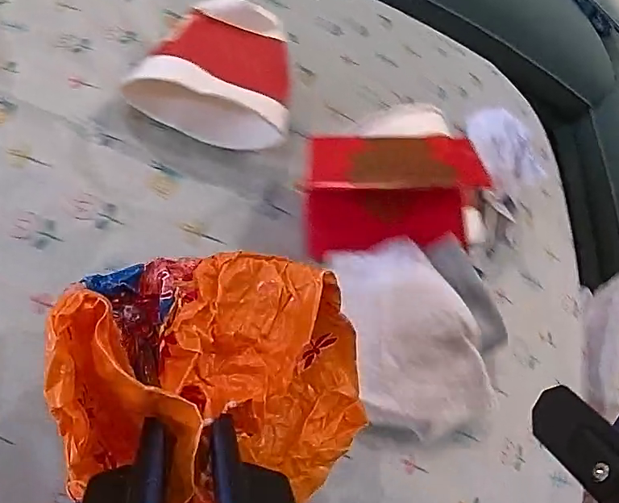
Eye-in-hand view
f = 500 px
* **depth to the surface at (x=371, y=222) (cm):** 25.9
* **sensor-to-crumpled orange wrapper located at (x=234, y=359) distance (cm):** 13.5
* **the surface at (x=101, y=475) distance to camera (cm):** 8.5
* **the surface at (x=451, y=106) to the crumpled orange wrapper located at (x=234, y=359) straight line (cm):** 31.9
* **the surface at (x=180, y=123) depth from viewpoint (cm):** 25.5
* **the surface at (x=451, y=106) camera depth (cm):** 38.2
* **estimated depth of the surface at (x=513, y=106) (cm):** 43.5
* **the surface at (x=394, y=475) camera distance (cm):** 22.7
